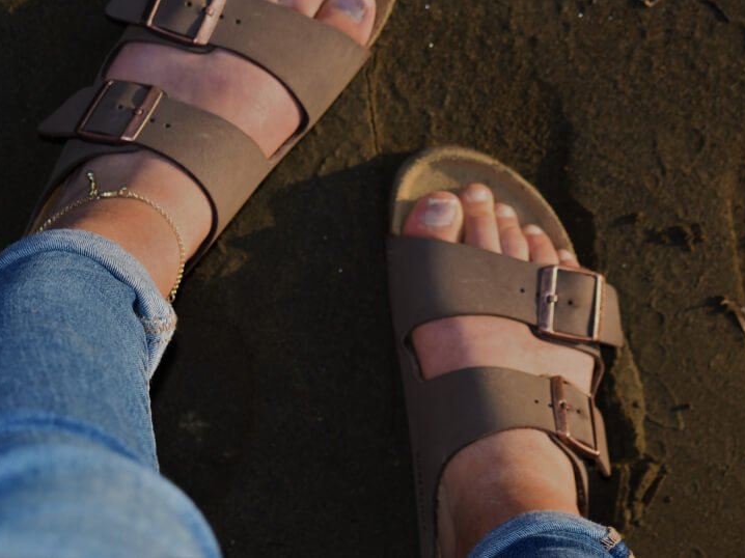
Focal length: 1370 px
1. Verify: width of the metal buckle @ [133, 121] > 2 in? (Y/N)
N
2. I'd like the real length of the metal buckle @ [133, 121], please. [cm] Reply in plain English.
Taking its longest dimension, the metal buckle @ [133, 121] measures about 4.7 cm.
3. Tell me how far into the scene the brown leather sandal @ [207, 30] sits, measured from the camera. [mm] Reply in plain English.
The distance from the camera to the brown leather sandal @ [207, 30] is 707 mm.
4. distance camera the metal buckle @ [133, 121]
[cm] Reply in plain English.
Along the camera's viewing axis, the metal buckle @ [133, 121] is 68.5 cm out.
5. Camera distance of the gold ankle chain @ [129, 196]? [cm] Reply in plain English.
The camera is separated from the gold ankle chain @ [129, 196] by 66.2 cm.
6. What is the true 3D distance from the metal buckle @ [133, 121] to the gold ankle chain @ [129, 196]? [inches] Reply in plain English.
As the crow flies, the metal buckle @ [133, 121] to the gold ankle chain @ [129, 196] is 1.7 in.
